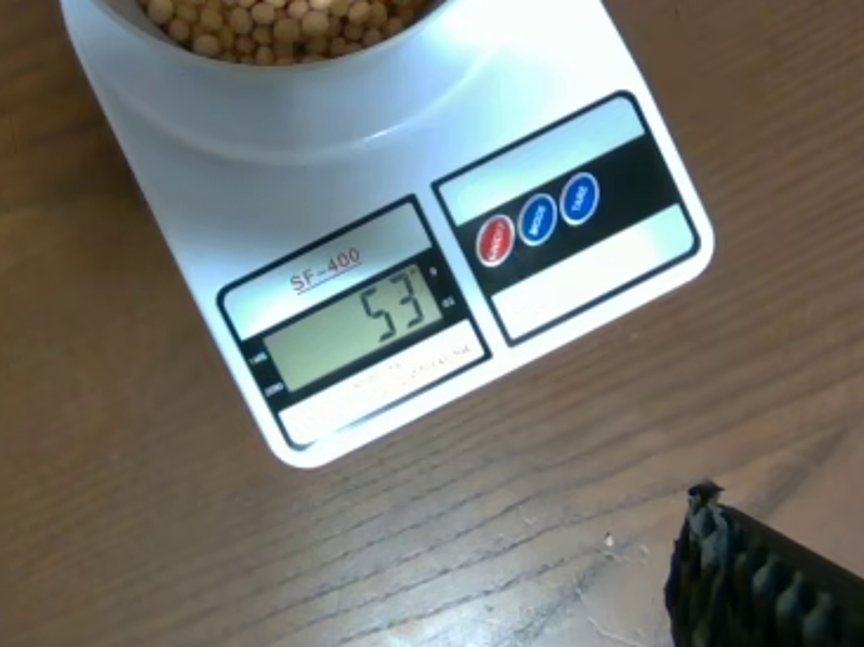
The forward distance from the fingertips along the gripper's axis to the display is 134 mm.
The lateral correction needed for the white scale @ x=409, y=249 is to the right.
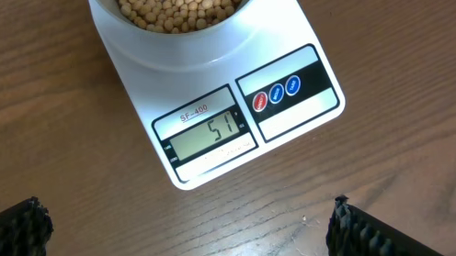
The forward distance from the fingertips along the gripper's axis to the scale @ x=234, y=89 is 146 mm.
The lateral correction needed for the display is to the right.
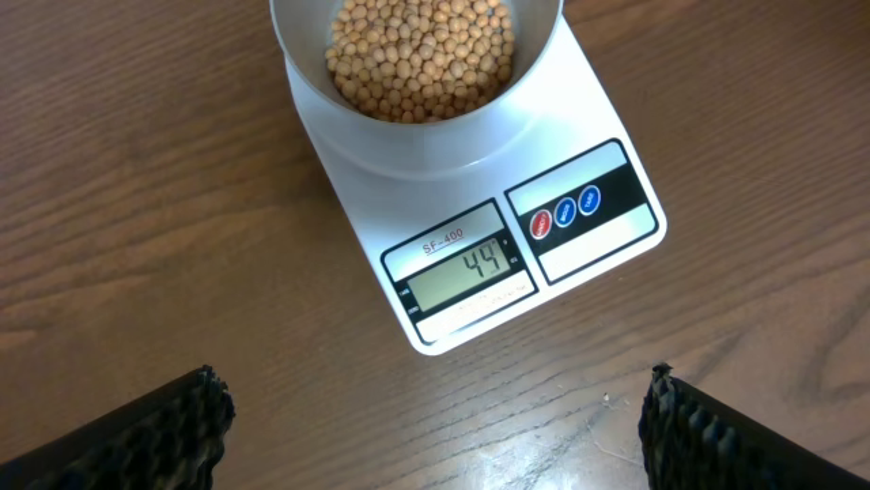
The forward distance from the fingertips along the gripper's axis to the scale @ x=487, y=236 is 140 mm.
The lateral correction needed for the display is to the right.
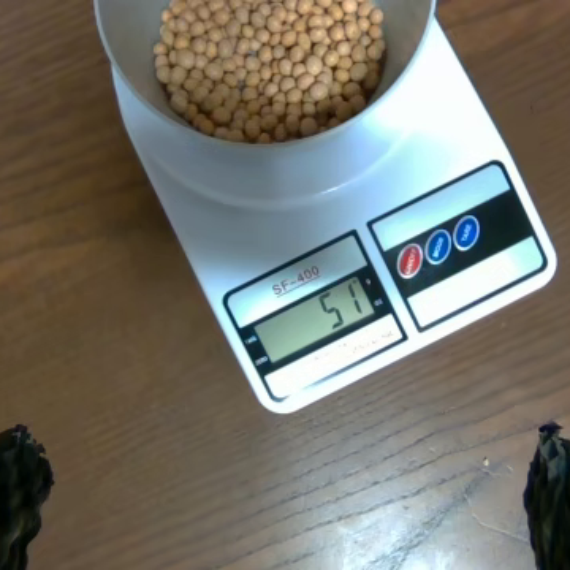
The forward distance from the fingertips along the gripper's axis to the display is 134 mm.
The lateral correction needed for the white digital scale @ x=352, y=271 is to the right.
